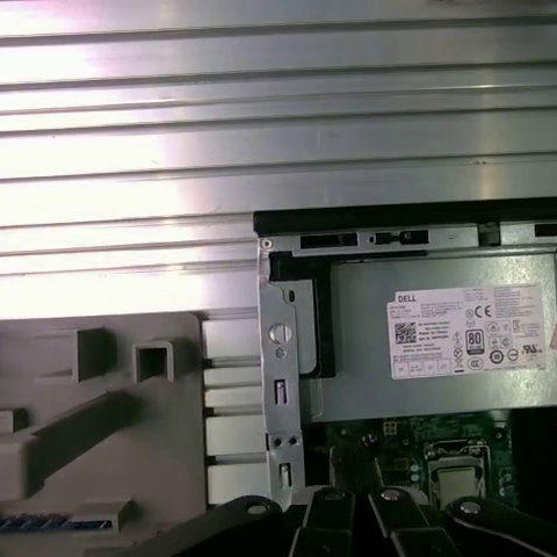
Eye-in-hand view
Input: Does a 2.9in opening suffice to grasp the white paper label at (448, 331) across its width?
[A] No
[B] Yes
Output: B
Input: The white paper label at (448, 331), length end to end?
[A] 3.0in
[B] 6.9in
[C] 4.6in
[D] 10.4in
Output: A
